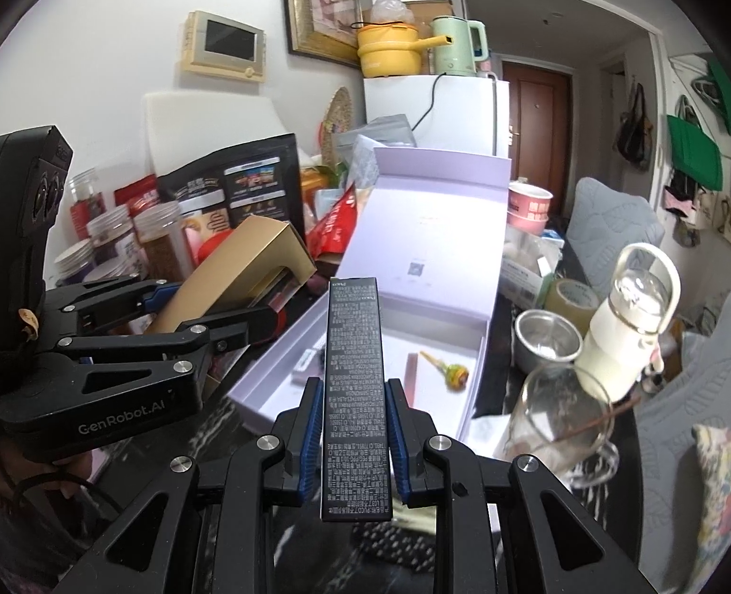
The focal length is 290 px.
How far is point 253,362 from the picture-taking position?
0.376m

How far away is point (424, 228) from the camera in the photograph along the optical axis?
412mm

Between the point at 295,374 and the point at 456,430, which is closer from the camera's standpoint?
the point at 456,430

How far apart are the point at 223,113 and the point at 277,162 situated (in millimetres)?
249

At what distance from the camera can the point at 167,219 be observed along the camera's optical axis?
25.6 cm

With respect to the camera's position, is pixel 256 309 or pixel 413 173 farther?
pixel 413 173

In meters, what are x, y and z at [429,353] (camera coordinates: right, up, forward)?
(0.084, -0.073, 0.371)

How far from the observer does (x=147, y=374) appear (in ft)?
0.240

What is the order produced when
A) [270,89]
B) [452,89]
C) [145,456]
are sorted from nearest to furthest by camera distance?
[145,456], [270,89], [452,89]

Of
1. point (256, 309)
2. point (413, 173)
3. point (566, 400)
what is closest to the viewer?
point (256, 309)

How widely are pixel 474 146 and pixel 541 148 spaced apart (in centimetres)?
299.0

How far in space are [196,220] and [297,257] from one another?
343mm

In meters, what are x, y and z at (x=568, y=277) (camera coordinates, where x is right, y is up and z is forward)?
(0.446, 0.048, 0.529)

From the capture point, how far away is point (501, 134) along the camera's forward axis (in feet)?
2.614

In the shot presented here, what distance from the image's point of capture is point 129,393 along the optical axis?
2.43 inches

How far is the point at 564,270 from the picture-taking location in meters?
0.554

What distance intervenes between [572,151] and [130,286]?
3943 mm

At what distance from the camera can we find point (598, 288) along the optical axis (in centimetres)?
49.1

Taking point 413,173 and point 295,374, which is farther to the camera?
point 413,173

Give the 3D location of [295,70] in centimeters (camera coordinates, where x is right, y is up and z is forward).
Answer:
(-19.0, 64.7, 63.0)

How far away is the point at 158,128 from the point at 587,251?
3.203ft

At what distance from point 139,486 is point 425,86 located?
1179 mm

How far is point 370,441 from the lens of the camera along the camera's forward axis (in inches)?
3.86
